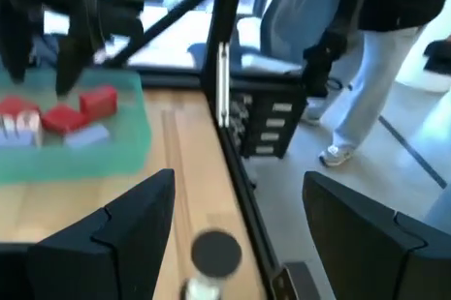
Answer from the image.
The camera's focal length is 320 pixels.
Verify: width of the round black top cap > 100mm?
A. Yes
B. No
B.
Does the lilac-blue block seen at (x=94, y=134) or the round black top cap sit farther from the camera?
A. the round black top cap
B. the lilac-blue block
B.
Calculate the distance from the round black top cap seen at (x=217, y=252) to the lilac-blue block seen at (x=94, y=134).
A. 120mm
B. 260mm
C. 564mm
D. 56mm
B.
